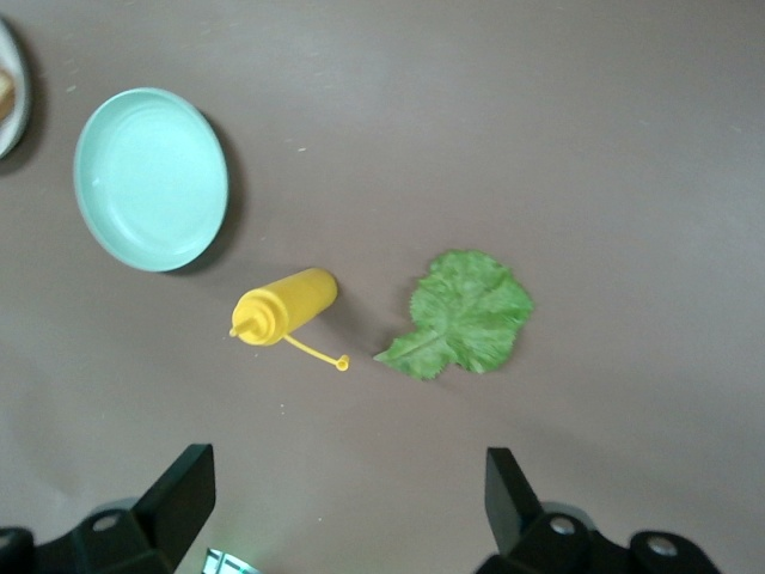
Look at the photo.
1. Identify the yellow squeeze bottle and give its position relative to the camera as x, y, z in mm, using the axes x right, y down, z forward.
[-92, 18, 367]
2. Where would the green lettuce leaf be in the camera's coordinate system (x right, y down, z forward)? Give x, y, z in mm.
[84, 19, 464]
